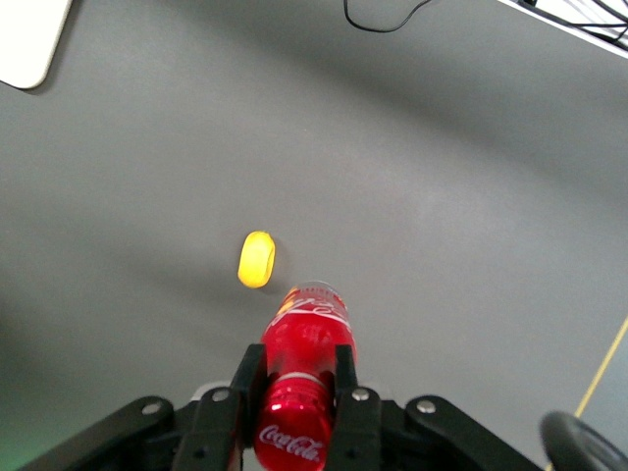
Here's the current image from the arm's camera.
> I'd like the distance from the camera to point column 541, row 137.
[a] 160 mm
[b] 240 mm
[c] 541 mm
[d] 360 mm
[c]
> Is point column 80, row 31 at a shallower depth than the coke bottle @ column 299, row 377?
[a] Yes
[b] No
[b]
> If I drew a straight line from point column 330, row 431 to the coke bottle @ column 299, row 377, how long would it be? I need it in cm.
2.1 cm
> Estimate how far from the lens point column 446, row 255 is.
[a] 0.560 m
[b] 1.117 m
[a]
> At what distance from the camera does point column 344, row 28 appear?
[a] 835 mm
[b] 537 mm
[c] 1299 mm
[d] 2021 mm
[b]
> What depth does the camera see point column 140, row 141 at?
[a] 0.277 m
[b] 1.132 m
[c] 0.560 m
[c]
